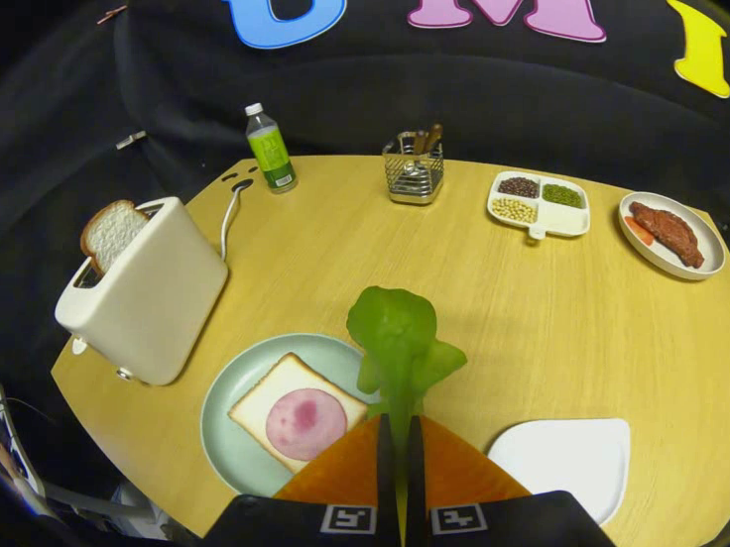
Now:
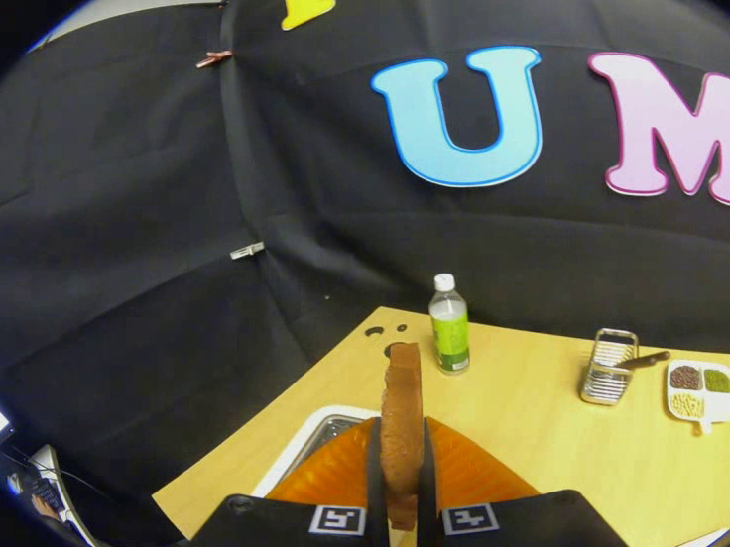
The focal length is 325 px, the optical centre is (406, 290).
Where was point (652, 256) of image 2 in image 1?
[470, 76]
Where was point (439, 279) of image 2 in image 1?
[251, 107]
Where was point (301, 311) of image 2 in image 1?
[180, 182]
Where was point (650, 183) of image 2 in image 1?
[452, 18]
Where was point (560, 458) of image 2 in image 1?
[354, 253]
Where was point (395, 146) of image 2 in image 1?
[235, 32]
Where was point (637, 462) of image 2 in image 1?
[438, 257]
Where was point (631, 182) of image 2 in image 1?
[432, 19]
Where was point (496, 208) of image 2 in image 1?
[316, 56]
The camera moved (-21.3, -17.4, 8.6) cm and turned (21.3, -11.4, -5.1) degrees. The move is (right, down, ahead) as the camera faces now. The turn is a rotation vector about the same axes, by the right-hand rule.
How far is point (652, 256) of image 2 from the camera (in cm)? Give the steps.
Match in image 1: (470, 76)
Lens distortion: too large to triangulate
Estimated depth ~ 49.6 cm
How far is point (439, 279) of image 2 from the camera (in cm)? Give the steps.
Match in image 1: (251, 107)
Lens distortion: too large to triangulate
Estimated depth ~ 54.5 cm
